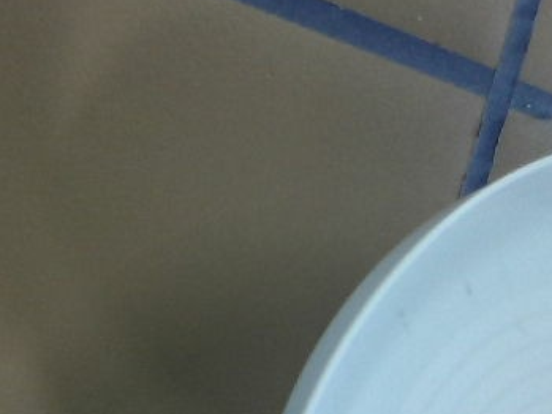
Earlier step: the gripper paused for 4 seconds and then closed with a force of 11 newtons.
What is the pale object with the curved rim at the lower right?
It looks like part of a round plate or shallow dish.

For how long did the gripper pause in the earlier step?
The gripper paused for 4 seconds.

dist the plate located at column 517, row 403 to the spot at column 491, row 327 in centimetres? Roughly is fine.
2 centimeters.

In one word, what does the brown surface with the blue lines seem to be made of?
Tile

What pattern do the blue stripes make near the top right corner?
crossing lines

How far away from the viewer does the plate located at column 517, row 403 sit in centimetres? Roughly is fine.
19 centimeters.

